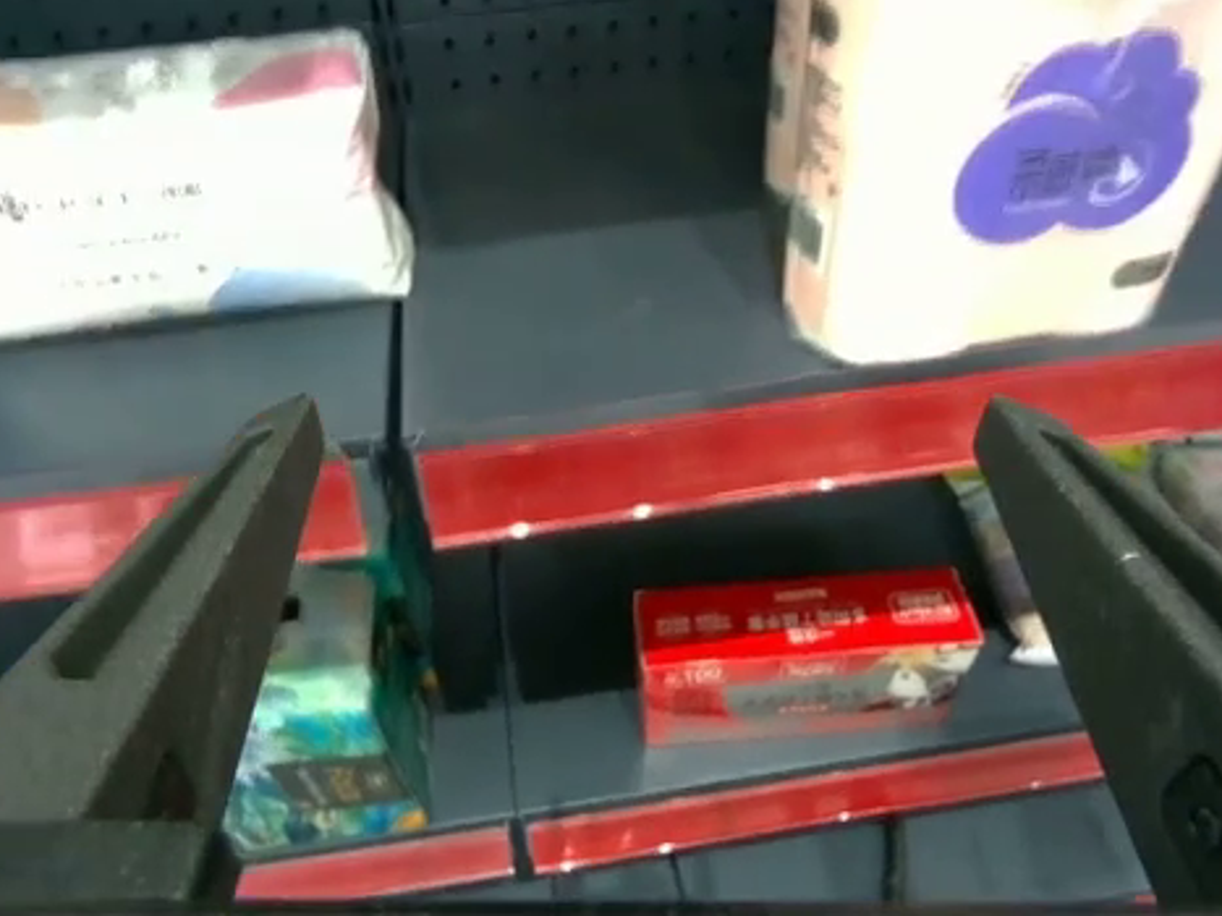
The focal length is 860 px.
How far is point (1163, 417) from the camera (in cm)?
36.1
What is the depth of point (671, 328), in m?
0.37
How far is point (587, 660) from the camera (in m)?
0.71
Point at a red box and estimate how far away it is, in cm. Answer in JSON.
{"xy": [833, 652], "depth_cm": 59.0}
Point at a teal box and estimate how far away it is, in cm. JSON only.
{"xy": [333, 770], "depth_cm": 53.3}
